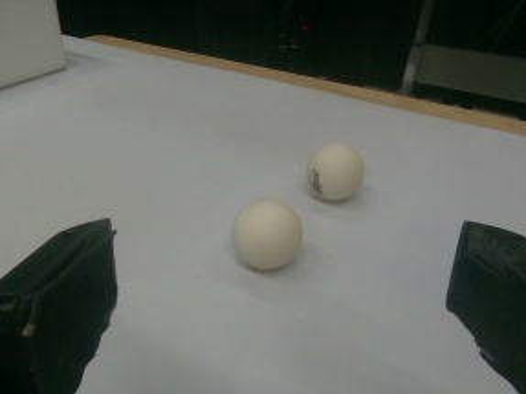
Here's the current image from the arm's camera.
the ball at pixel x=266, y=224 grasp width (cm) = 3.8
